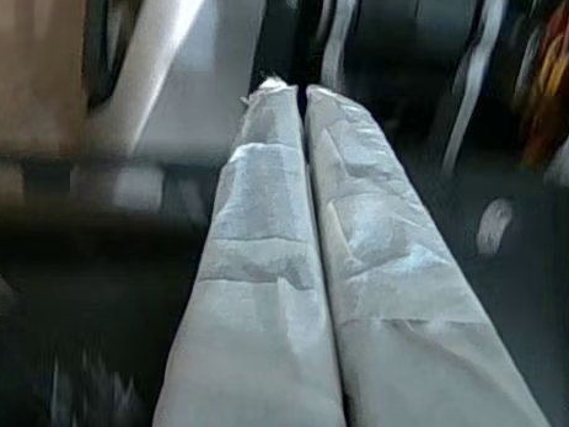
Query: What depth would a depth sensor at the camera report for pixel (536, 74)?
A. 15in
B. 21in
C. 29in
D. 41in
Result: C.
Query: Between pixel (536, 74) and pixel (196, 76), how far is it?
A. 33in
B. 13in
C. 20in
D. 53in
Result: B.
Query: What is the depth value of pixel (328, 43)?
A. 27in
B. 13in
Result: A.
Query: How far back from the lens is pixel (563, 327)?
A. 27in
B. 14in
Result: B.
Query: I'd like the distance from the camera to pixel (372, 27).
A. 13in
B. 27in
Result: B.
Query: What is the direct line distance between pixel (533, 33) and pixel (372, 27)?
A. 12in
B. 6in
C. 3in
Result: B.
